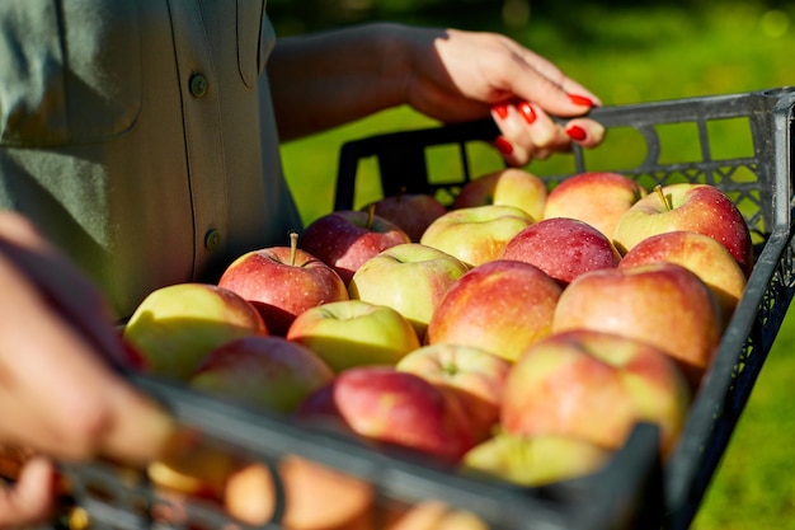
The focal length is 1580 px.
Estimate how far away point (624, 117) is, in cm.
109.1
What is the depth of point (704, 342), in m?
0.757
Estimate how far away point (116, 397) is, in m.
0.589
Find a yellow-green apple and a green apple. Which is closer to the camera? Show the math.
Yellow-green apple: at (594, 390), depth ≈ 68.5 cm
Green apple: at (188, 327), depth ≈ 78.5 cm
Depths: 68.5 < 78.5
Answer: yellow-green apple
